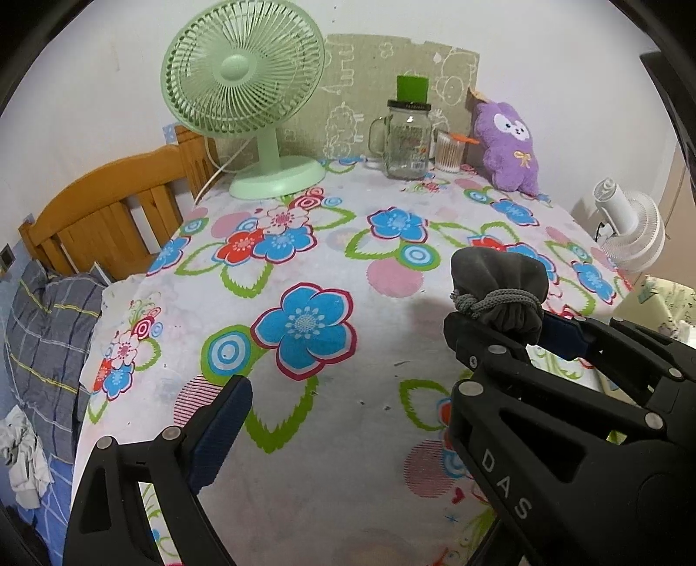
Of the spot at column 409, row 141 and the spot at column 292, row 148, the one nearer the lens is the spot at column 409, row 141.
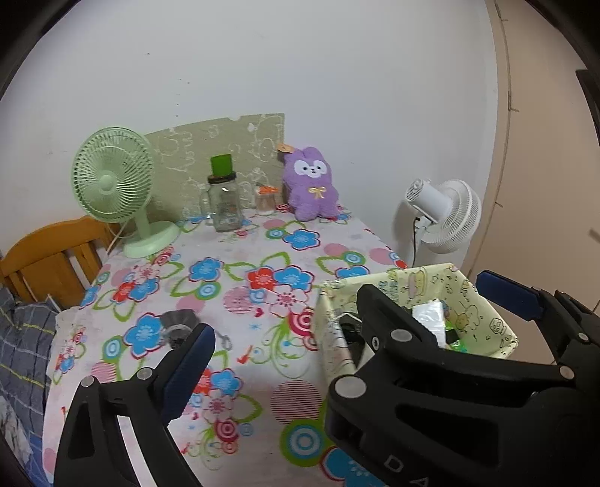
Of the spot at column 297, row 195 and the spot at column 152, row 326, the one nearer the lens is the spot at column 152, row 326.
